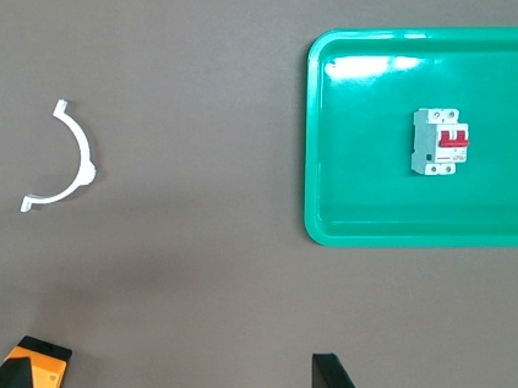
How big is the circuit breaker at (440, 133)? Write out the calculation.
Actual size ~ 7.6 cm
Edge pixels: (440, 109), (440, 174)
Size in pixels = 174 - 109 = 65 px
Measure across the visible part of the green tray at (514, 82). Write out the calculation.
Actual size ~ 26.2 cm
Edge pixels: (447, 29), (448, 245)
Size in pixels = sqrt((448 - 447)**2 + (245 - 29)**2) = 216 px
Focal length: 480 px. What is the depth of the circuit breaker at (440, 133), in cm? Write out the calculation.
Distance = focal length * actual size / size in pixels = 480 * 7.6 / 65 = 56.1 cm
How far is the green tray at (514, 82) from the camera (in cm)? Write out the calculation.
Distance = focal length * actual size / size in pixels = 480 * 26.2 / 216 = 58.2 cm
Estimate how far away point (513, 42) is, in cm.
55.4
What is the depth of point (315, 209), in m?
0.590
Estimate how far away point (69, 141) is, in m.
0.609
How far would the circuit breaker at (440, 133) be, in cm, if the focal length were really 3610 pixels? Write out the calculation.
Distance = focal length * actual size / size in pixels = 3610 * 7.6 / 65 = 422.1 cm
